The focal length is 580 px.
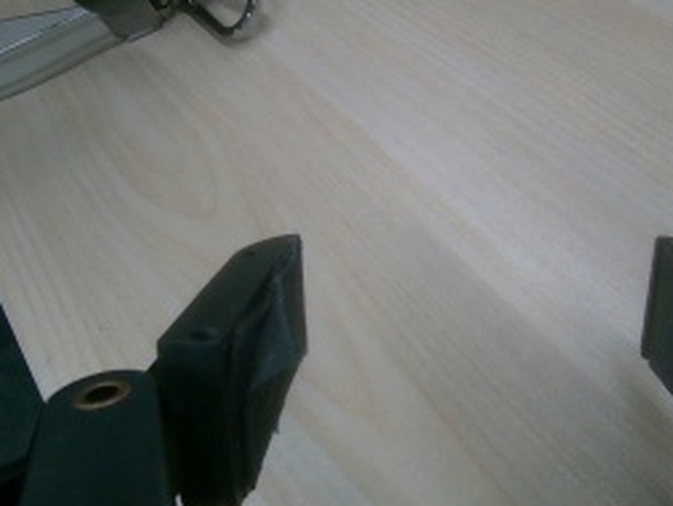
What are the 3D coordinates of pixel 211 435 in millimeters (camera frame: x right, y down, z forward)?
(-14, 21, 70)

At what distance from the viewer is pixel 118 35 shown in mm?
220

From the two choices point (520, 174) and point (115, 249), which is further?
point (115, 249)

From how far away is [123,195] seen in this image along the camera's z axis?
18.7 cm

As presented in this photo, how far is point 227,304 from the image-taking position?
0.077m

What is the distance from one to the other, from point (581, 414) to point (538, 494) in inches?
0.71

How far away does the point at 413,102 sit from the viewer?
16.4 cm

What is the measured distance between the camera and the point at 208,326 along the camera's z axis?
0.236 ft

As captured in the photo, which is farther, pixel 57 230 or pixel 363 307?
pixel 57 230

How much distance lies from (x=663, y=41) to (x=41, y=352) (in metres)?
0.189

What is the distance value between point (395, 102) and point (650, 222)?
0.078m

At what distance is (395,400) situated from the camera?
0.424 feet

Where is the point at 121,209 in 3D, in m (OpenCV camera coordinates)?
(-0.064, -0.013, 0.185)

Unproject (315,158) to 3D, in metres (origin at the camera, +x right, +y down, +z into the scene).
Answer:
(-0.006, -0.027, 0.168)

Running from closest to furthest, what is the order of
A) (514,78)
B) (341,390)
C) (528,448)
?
(528,448), (341,390), (514,78)

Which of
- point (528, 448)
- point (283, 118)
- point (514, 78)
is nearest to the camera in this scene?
point (528, 448)

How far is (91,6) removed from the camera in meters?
0.208

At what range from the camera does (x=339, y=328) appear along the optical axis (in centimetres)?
14.2

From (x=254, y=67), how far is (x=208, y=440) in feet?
0.488

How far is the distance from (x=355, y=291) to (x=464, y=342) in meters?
0.030

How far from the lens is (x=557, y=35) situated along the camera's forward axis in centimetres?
15.6

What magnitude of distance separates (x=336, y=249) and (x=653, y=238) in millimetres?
77

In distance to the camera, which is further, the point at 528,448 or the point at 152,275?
the point at 152,275
